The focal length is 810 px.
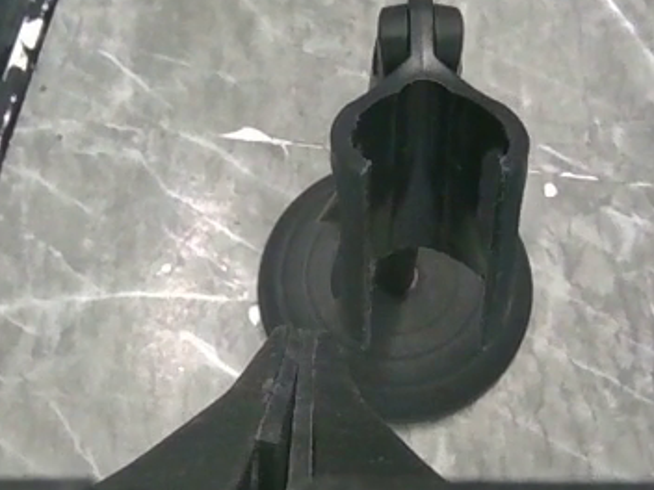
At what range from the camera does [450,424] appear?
0.33 metres

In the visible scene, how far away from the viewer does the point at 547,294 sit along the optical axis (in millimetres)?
345

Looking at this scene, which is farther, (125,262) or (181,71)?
(181,71)

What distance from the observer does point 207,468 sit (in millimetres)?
83

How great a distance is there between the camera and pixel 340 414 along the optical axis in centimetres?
10.1

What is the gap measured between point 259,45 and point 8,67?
12.6 centimetres

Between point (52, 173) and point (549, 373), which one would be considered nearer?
point (549, 373)

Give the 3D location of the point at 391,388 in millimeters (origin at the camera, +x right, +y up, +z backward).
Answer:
(25, -57, -320)

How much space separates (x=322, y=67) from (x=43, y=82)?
138 mm

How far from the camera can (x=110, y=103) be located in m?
0.39

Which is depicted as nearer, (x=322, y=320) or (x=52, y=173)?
(x=322, y=320)

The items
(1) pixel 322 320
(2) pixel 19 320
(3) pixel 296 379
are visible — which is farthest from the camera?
(2) pixel 19 320

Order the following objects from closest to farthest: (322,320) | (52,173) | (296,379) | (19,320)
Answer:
1. (296,379)
2. (322,320)
3. (19,320)
4. (52,173)

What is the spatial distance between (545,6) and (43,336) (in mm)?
284

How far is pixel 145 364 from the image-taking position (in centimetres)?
34.3

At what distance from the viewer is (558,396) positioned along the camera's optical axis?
0.33 metres

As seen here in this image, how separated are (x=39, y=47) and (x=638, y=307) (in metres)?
0.31

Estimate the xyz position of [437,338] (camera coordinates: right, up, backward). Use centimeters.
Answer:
(4.4, -3.7, -32.2)

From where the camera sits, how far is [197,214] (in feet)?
1.20

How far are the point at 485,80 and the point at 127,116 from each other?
0.566 ft

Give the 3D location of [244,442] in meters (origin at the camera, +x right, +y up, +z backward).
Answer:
(-0.009, -0.022, -0.091)

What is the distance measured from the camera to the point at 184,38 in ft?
1.32

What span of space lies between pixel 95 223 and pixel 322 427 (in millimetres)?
294
